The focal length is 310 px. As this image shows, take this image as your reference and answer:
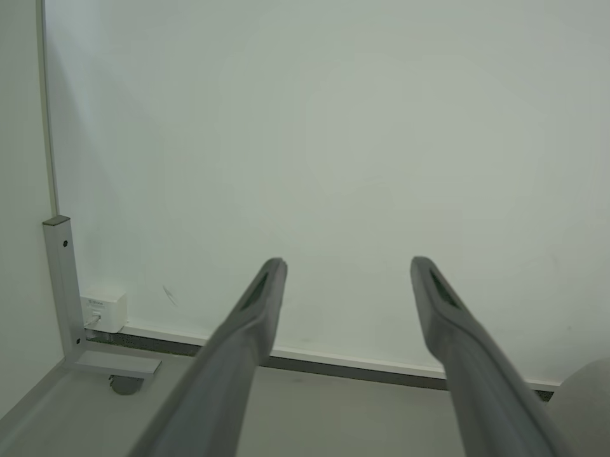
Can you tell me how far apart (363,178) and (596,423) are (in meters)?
0.619

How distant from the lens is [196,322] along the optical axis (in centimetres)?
79.2

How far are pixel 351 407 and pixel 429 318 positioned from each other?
76.7 centimetres

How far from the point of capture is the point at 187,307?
0.780 m

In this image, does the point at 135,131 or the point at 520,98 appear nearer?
the point at 520,98

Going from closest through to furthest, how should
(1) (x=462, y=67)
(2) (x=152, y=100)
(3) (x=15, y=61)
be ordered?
(3) (x=15, y=61) < (1) (x=462, y=67) < (2) (x=152, y=100)

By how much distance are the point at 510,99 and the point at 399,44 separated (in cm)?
24.5

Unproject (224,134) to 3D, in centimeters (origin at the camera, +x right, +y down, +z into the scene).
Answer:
(-15.8, -18.6, 64.6)

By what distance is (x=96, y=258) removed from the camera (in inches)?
29.88

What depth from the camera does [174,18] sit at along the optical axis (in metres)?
0.589

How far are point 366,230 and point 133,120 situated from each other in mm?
522

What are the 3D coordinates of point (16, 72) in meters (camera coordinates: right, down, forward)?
(-0.417, -0.226, 0.477)

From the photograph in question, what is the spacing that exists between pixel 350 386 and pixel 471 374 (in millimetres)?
824

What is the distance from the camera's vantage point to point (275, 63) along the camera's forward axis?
59.6 centimetres

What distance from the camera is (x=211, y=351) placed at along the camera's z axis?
7.2 centimetres

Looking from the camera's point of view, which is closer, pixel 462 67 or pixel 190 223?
pixel 462 67

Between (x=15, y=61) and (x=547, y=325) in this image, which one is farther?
(x=547, y=325)

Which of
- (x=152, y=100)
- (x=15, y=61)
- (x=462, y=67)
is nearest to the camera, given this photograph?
(x=15, y=61)

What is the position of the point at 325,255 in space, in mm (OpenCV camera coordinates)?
(47, 62, 706)

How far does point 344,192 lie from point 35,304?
60.5 cm

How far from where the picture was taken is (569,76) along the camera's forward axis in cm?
54.2

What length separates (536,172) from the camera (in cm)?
60.5

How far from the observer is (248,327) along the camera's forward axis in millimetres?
79
